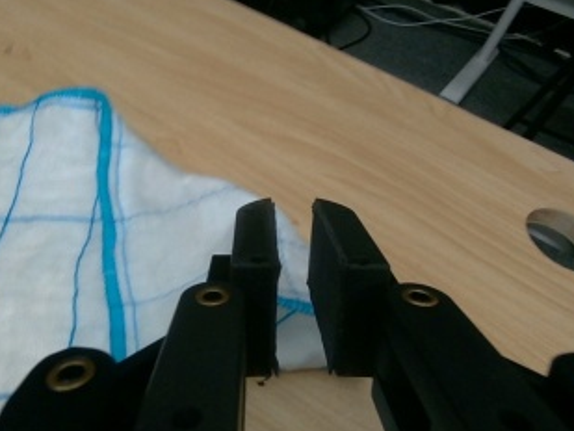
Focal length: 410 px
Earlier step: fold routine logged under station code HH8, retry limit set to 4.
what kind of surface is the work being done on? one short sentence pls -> It's a light wood-grain tabletop.
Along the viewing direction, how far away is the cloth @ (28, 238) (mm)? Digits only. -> 206
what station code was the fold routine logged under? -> Station code HH8
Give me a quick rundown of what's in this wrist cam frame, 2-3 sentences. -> Two black gripper fingers reach in from the bottom, over a white cloth with blue lines and blue edging. The cloth lies on a light wood-grain surface with a round hole at the right. Past the far edge there are some cables and a pale metal leg on a dark floor.
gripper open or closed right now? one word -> Open
